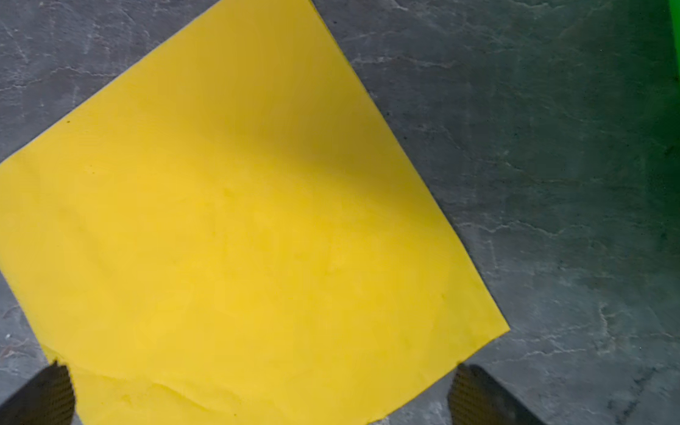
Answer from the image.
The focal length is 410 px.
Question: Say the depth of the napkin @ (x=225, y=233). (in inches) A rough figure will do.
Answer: 8 in.

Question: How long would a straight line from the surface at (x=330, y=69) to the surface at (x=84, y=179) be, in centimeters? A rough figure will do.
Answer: 13 cm.

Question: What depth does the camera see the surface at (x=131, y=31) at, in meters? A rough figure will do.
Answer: 0.18 m.

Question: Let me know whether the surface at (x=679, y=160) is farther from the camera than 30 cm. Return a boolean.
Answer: False

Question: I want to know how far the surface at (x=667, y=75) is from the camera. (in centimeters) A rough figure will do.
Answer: 21 cm.

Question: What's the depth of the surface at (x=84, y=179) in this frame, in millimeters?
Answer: 187 mm.

